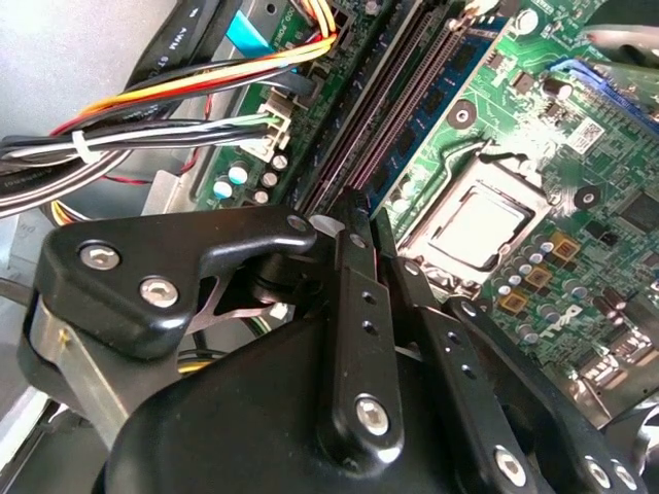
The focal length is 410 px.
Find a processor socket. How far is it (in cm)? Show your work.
Location: (479, 221)
Edge pixels: (438, 270), (520, 174)
Size in the image = √((520 − 438)² + (270 − 174)²) = 126 px
Actual size ≈ 5.7 cm
Depth = focal length × actual size / size in the image = 410 × 5.7 / 126 = 18.5 cm
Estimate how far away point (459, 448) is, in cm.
7.1
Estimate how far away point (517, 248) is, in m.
0.20
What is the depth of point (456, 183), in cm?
17.8
